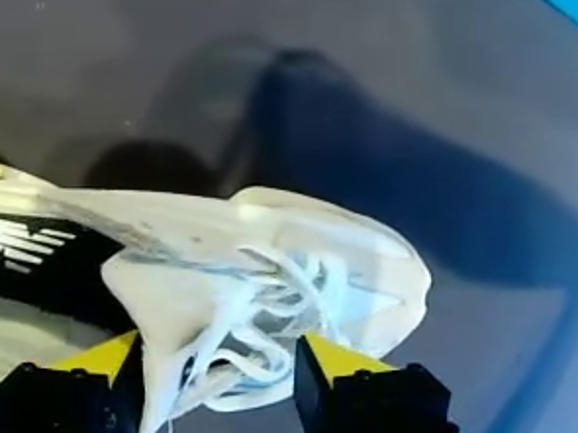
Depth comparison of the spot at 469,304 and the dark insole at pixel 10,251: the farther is the spot at 469,304.
